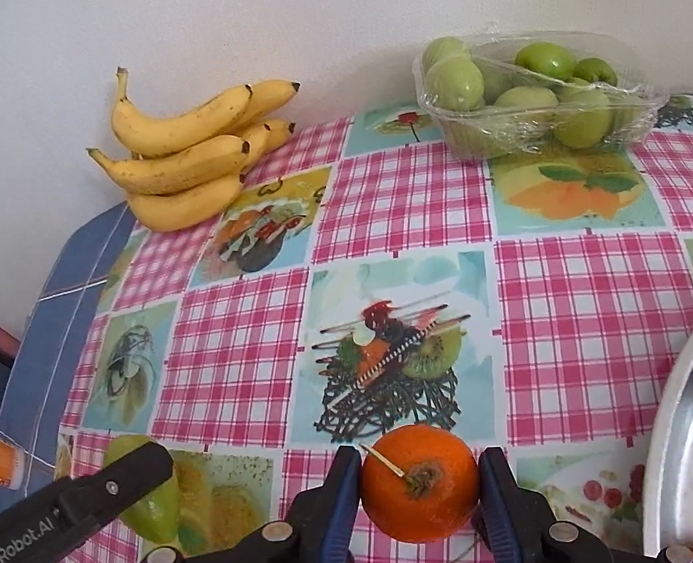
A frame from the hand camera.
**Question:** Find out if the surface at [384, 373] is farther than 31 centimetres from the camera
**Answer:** no

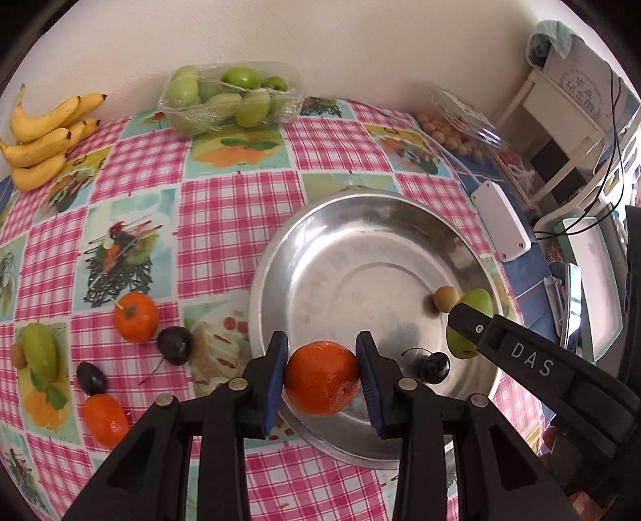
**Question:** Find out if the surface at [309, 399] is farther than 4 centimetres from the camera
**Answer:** yes

